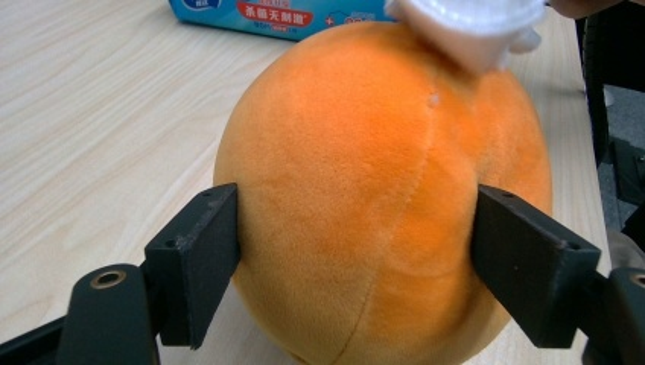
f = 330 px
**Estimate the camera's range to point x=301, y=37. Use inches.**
10.5 in

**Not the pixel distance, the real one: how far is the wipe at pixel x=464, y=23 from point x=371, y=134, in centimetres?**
3.3 cm

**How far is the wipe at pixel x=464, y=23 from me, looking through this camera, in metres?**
0.075 m

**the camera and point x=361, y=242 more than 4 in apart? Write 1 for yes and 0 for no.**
0

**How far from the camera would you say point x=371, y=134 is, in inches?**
3.0 in

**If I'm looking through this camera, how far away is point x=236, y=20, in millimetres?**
267 mm

